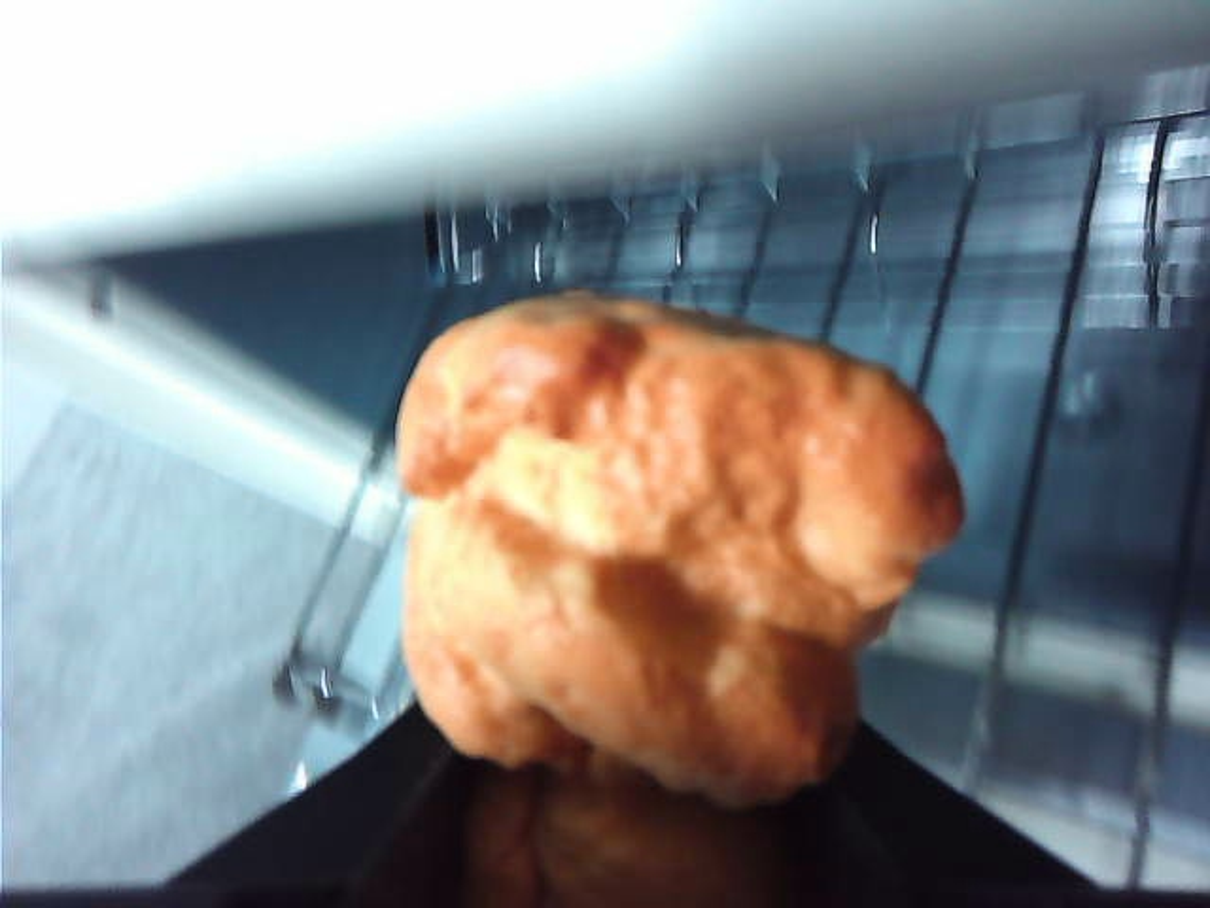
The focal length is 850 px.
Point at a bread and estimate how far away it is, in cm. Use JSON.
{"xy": [662, 528], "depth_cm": 7.0}
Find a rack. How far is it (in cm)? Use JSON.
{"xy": [1059, 339], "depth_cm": 20.4}
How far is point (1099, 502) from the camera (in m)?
0.185
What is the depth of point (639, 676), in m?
0.068
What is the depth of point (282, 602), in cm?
37.6
